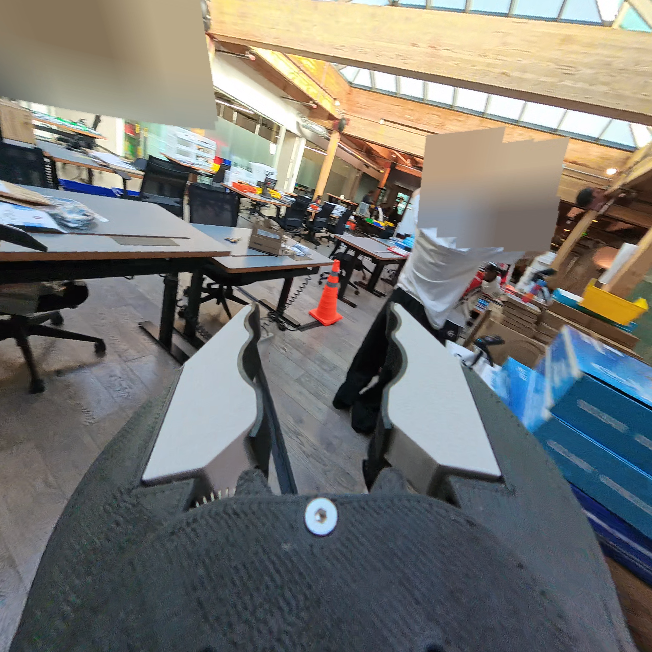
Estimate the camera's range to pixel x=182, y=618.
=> 0.04 metres
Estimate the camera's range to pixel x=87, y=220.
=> 1.11 metres
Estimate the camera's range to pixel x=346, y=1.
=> 3.69 metres
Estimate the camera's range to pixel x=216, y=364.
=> 0.09 metres
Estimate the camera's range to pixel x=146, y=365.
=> 1.75 metres
